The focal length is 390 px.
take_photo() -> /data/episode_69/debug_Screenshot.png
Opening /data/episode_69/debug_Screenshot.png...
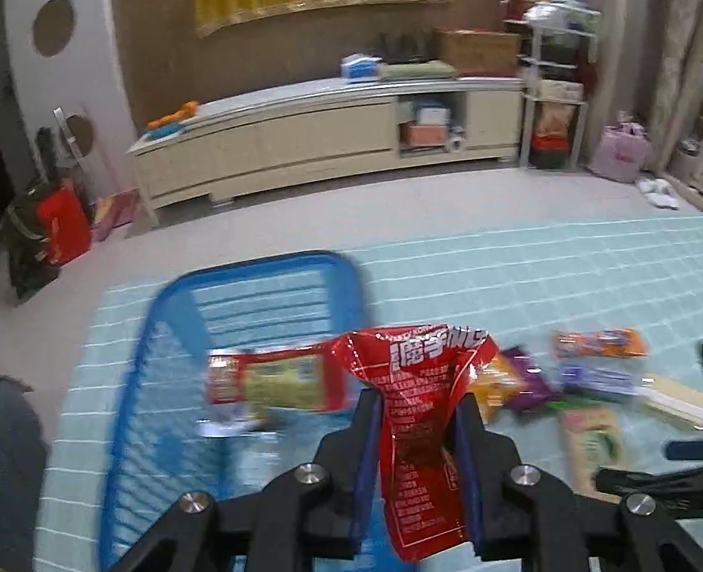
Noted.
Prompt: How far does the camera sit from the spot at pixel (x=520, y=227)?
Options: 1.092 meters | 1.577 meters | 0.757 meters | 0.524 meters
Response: 0.524 meters

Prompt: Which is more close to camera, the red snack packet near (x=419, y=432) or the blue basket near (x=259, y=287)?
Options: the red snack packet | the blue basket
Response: the red snack packet

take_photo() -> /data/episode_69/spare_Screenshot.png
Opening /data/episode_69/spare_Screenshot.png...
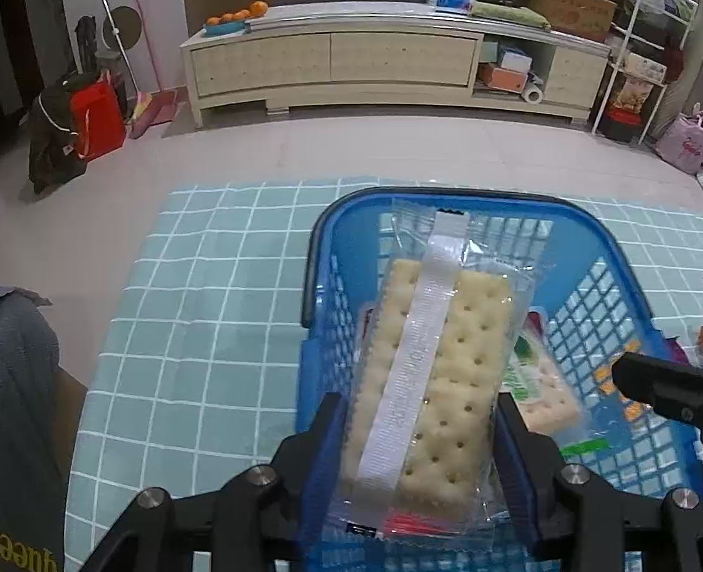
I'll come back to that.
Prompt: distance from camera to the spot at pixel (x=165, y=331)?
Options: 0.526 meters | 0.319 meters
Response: 0.319 meters

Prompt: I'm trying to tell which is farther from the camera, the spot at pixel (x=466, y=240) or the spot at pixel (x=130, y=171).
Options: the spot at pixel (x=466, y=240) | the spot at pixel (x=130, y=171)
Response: the spot at pixel (x=130, y=171)

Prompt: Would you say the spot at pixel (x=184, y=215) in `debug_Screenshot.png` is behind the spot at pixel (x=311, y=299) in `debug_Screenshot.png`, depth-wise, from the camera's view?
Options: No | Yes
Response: Yes

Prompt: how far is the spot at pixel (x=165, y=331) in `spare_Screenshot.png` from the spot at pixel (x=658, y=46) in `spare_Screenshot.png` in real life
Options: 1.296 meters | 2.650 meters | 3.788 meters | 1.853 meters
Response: 1.853 meters

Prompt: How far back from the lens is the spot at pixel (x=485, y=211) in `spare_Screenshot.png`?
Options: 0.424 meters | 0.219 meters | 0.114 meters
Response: 0.219 meters

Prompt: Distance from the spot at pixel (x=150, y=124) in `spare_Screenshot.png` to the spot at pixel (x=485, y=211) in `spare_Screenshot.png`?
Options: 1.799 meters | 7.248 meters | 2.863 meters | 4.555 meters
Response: 1.799 meters

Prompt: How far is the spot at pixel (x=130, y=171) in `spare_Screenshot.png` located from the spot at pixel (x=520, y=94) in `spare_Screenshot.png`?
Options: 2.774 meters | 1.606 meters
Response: 1.606 meters

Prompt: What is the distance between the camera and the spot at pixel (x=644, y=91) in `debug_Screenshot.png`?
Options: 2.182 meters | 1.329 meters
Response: 1.329 meters

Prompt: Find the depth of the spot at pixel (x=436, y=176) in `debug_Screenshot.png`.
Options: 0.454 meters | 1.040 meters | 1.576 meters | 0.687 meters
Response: 1.576 meters

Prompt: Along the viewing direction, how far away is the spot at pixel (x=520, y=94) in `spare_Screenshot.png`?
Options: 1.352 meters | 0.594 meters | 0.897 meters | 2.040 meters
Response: 1.352 meters

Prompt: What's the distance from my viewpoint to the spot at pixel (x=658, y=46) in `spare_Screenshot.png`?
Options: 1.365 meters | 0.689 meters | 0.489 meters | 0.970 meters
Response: 0.970 meters

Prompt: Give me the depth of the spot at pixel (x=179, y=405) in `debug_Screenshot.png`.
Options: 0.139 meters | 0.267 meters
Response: 0.267 meters

